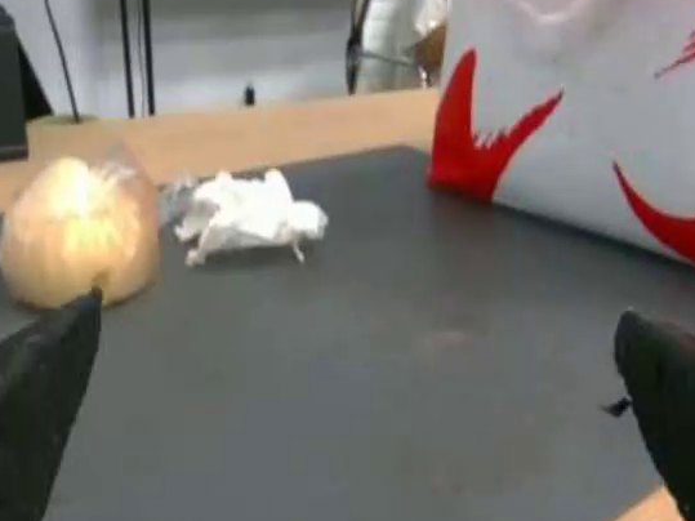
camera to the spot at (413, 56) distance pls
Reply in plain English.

The distance between the lens and the spot at (413, 56) is 2.289 metres.

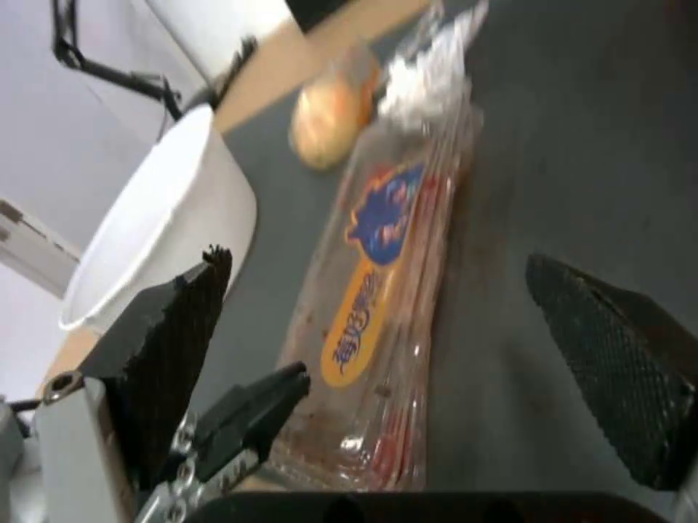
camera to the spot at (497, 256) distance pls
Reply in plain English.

The distance between the lens and the spot at (497, 256) is 0.227 metres.

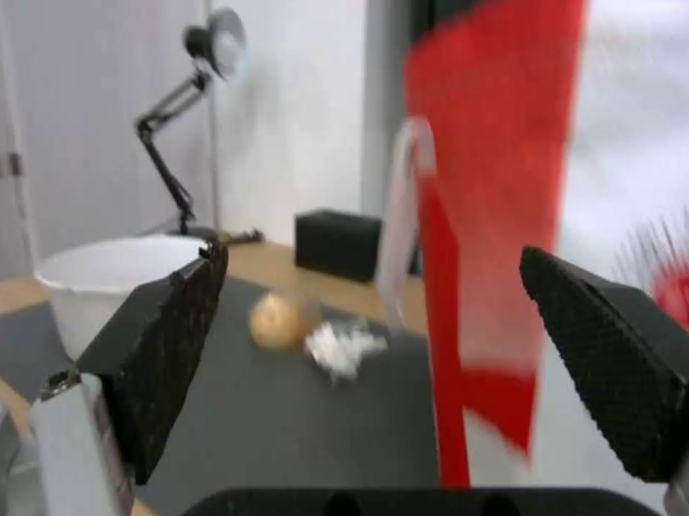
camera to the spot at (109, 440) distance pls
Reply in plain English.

The distance between the lens and the spot at (109, 440) is 0.070 metres.

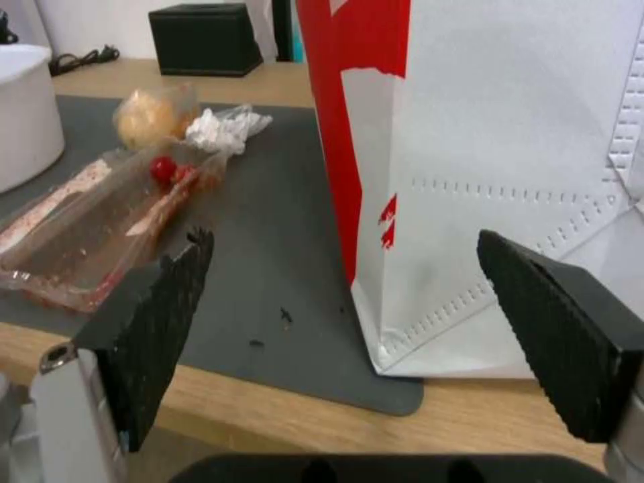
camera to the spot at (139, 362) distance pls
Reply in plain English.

The distance between the lens and the spot at (139, 362) is 0.080 metres.

